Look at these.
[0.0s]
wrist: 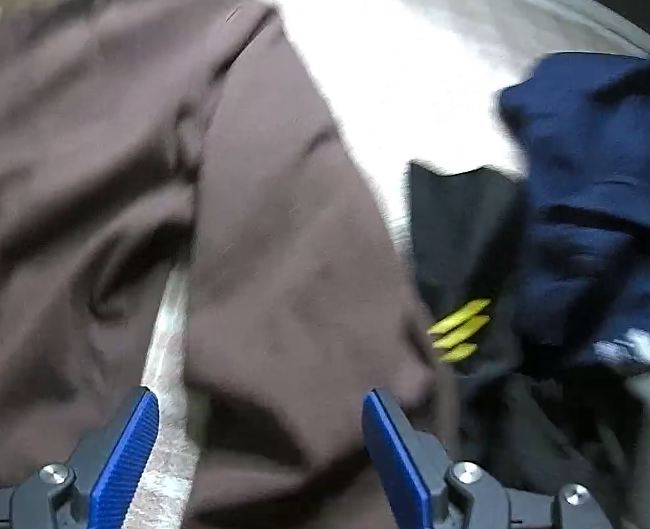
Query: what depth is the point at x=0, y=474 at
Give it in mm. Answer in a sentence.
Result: It's 143 mm away.
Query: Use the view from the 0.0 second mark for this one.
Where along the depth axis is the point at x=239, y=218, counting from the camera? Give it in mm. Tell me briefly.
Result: 204 mm, roughly.
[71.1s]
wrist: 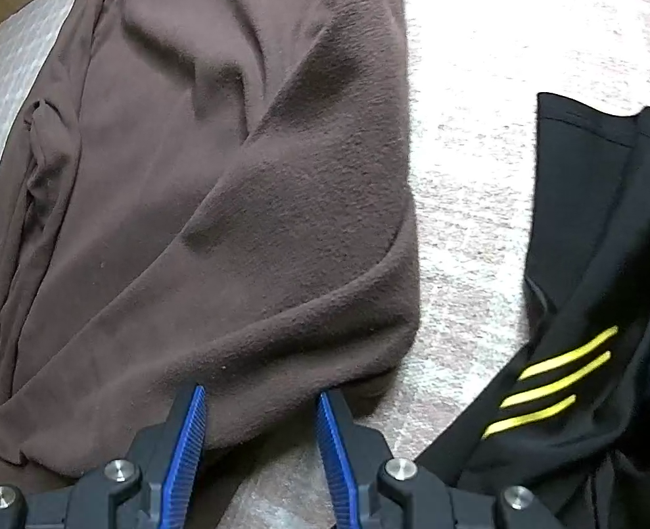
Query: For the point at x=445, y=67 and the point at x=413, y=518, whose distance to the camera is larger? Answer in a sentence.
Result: That's the point at x=445, y=67.
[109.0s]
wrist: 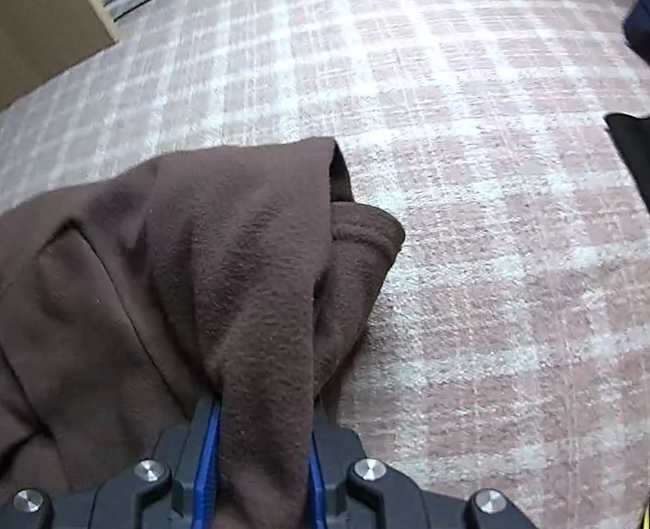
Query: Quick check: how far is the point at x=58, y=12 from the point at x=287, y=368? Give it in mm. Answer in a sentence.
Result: They're about 489 mm apart.
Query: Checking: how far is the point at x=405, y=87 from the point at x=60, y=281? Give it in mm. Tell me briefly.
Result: Best guess: 268 mm.
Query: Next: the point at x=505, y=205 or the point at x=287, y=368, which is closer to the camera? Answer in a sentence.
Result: I'd say the point at x=287, y=368.
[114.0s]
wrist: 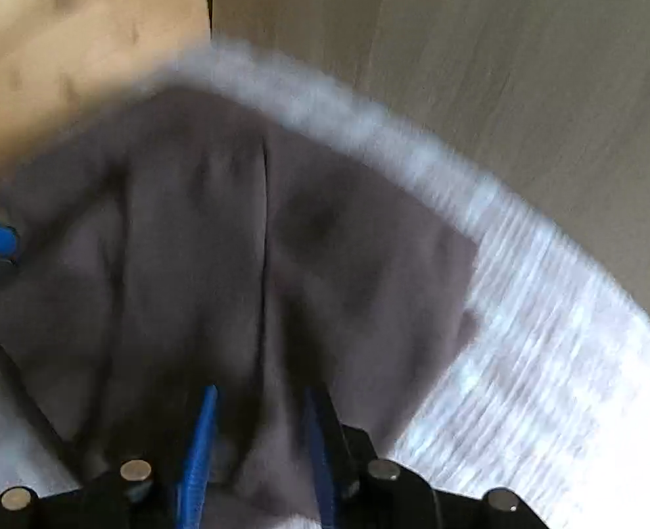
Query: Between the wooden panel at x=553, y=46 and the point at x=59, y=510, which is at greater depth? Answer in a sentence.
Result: The wooden panel at x=553, y=46 sits farther back.
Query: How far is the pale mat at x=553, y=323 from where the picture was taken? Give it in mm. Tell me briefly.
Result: About 254 mm.
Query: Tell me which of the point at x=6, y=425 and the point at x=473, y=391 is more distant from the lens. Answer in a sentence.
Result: It would be the point at x=473, y=391.
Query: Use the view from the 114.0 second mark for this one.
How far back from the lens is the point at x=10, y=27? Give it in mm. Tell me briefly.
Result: Looks like 218 mm.
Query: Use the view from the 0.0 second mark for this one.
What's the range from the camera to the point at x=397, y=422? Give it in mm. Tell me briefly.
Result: Around 96 mm.
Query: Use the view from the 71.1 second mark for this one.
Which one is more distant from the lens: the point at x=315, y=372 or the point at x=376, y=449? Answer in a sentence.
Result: The farther one is the point at x=315, y=372.
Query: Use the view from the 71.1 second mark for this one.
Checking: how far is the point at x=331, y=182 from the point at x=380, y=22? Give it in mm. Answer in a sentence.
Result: I get 79 mm.
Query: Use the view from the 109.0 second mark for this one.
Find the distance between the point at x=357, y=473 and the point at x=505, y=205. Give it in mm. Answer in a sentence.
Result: I'd say 202 mm.
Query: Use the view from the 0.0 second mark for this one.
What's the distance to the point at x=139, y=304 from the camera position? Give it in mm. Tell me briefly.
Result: Approximately 210 mm.
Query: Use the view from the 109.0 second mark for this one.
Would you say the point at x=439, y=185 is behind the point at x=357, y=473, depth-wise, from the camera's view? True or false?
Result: true
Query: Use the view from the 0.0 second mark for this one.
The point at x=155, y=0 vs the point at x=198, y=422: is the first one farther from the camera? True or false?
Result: true
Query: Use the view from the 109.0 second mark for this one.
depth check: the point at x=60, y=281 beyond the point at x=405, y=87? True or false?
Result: false
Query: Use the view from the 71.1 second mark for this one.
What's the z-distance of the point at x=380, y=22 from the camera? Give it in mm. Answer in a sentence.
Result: It's roughly 154 mm from the lens.
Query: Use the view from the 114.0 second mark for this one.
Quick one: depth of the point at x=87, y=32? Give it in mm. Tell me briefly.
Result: About 276 mm.
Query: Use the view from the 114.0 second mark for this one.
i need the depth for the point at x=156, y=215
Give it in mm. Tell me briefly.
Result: Estimated at 193 mm.
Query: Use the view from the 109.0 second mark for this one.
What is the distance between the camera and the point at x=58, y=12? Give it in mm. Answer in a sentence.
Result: It's 325 mm away.
